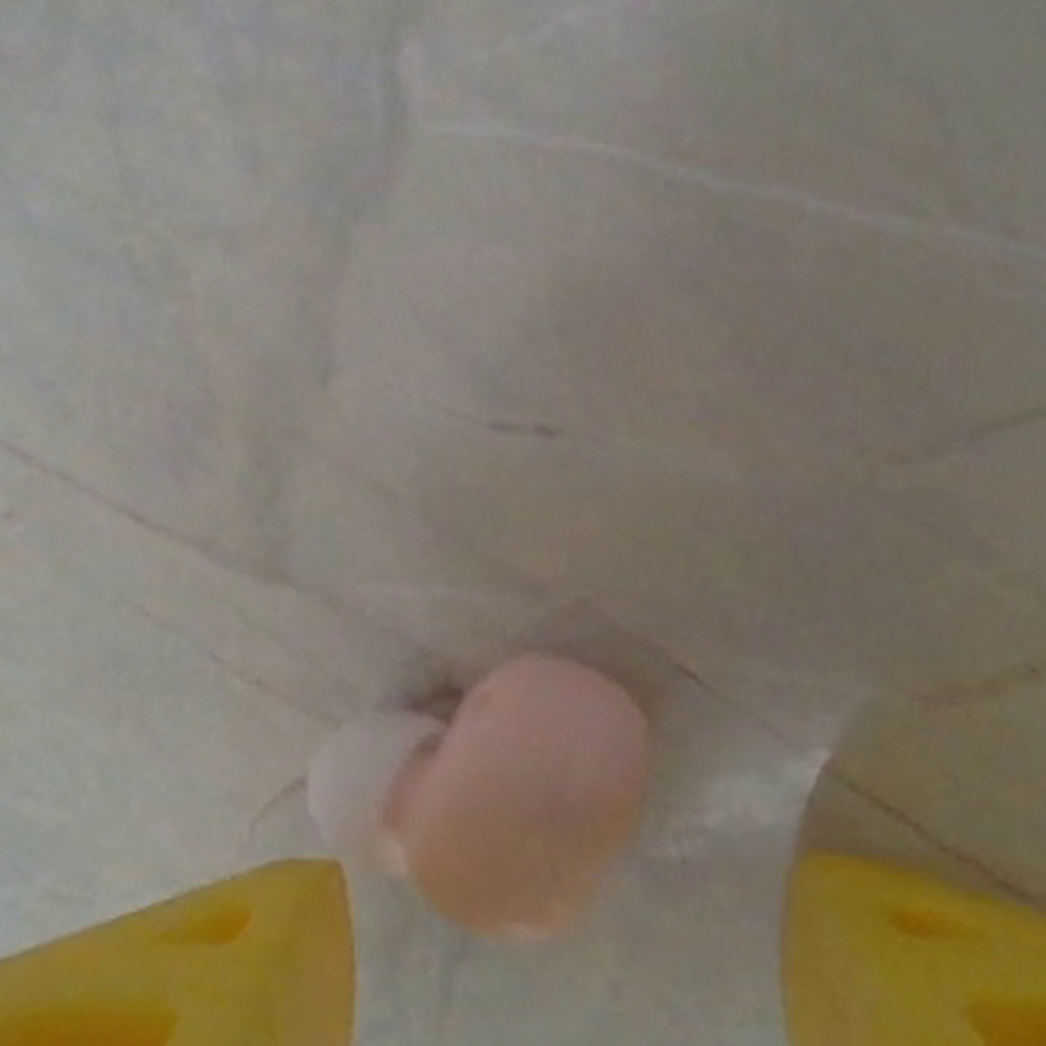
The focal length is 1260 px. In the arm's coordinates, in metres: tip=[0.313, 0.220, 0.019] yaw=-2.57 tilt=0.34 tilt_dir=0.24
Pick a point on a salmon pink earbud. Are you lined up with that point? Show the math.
Salmon pink earbud: pixel (524, 789)
Where the gripper would land: (563, 923)
Offset right in the picture ≈ -0.003 m
Offset up in the picture ≈ 0.012 m
Picture right, in the arm's axes = (cos(yaw), sin(yaw)) = (cos(-2.57), sin(-2.57)) = (-0.841, -0.541)
Picture up, in the arm's axes = (-sin(yaw), cos(yaw)) = (0.541, -0.841)
Move = offset right × picture right + offset up × picture up = -0.003 × (-0.841, -0.541) + 0.012 × (0.541, -0.841) = (0.009, -0.008) m
New position = tip + move = (0.313, 0.220) + (0.009, -0.008) = (0.322, 0.212) m
Length of the move = √(0.009² + (-0.008)²) = 0.012 m
Lined up (within 0.02 m)? 0.012 < 0.02, so yes
